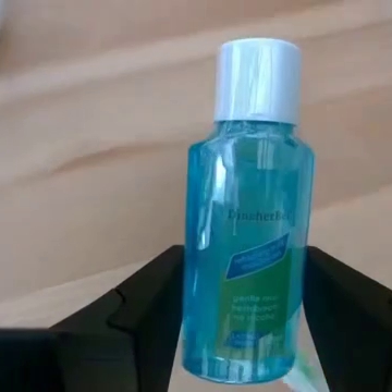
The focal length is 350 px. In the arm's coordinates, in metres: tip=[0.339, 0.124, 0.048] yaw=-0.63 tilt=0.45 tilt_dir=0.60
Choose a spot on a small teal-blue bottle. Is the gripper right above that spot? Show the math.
Small teal-blue bottle: at (247, 245)
Where the gripper would land: (240, 261)
Offset right in the image ≈ -0.003 m
Offset up in the image ≈ 0.005 m
Image right, in the arm's axes = (cos(yaw), sin(yaw)) = (cos(-0.63), sin(-0.63)) = (0.808, -0.589)
Image up, in the arm's axes = (-sin(yaw), cos(yaw)) = (0.589, 0.808)
Move = offset right * image right + offset up * image up = -0.003 * (0.808, -0.589) + 0.005 * (0.589, 0.808) = (0.001, 0.006) m
Target = tip + move = (0.339, 0.124) + (0.001, 0.006) = (0.340, 0.130) m
Length of the move = sqrt(0.001^2 + 0.006^2) = 0.006 m
Lined up (within 0.02 m)? 0.006 < 0.02, so yes
